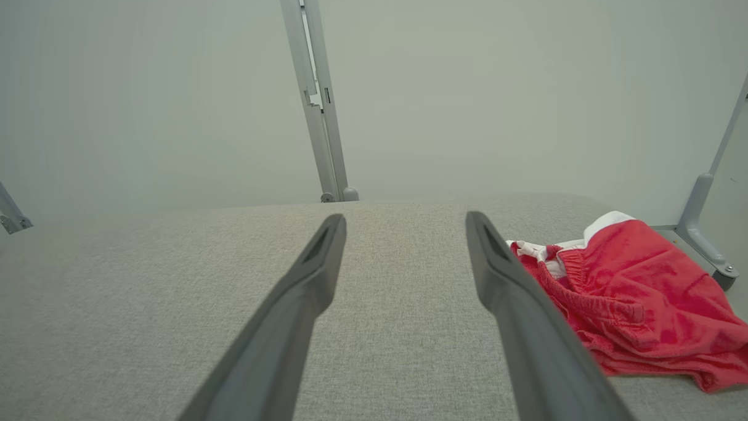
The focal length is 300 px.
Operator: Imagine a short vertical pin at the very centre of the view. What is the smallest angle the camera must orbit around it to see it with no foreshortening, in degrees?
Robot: 29
